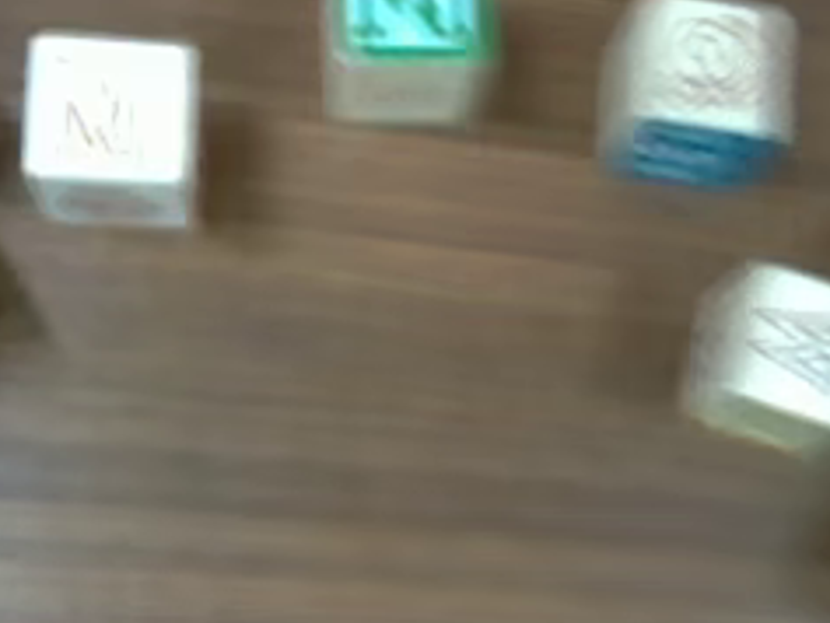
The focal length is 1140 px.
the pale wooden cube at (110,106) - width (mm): 33
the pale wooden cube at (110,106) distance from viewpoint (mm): 225
